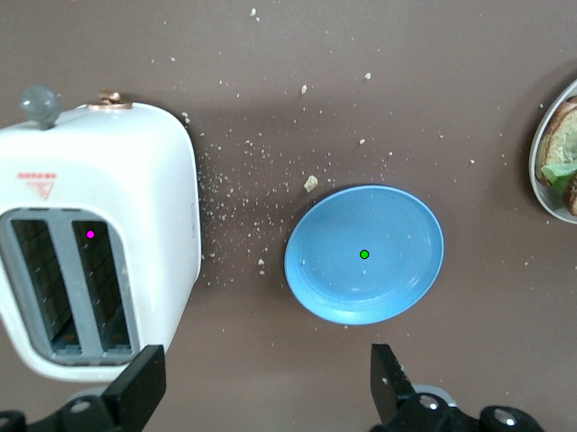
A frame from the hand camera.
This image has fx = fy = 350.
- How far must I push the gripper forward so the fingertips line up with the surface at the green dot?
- About 28.6 centimetres along the axis.
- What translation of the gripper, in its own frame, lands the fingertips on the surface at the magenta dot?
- The surface at the magenta dot is 14.8 centimetres left, 4.1 centimetres up and 11.1 centimetres forward.
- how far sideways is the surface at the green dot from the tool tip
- 10.3 centimetres right or so.
